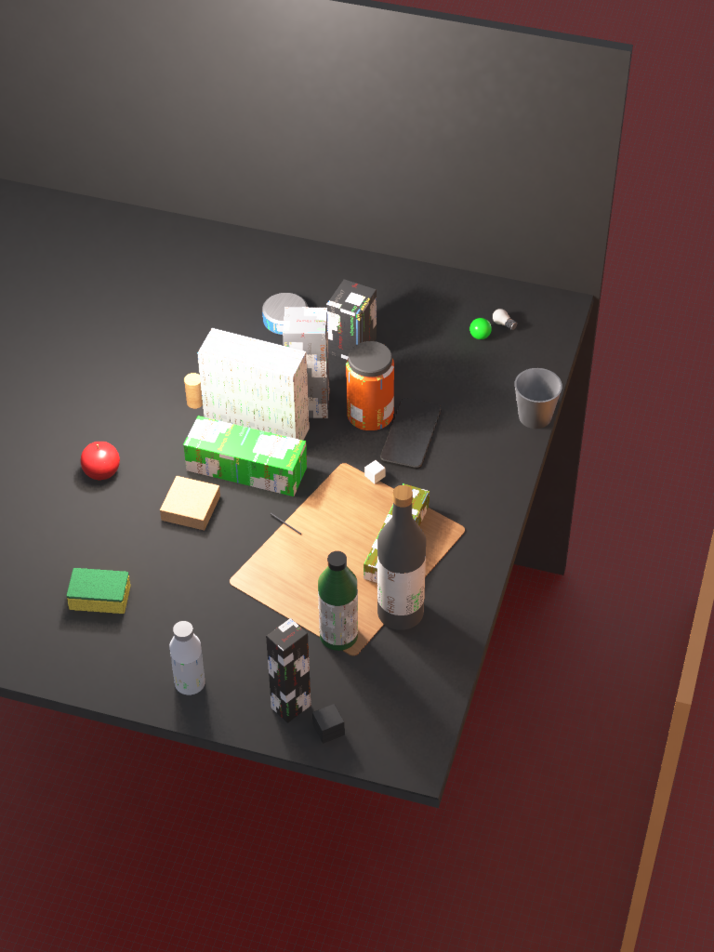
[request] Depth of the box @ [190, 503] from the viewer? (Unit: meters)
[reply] 3.16
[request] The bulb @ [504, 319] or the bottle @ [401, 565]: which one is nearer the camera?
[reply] bottle
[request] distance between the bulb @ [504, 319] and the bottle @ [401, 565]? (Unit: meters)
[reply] 0.74
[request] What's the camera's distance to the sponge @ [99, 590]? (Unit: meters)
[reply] 3.02
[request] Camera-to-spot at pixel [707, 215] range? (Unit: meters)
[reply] 4.97
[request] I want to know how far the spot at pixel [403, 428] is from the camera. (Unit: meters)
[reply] 3.29
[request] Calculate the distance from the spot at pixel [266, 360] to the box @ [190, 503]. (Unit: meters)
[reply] 0.28
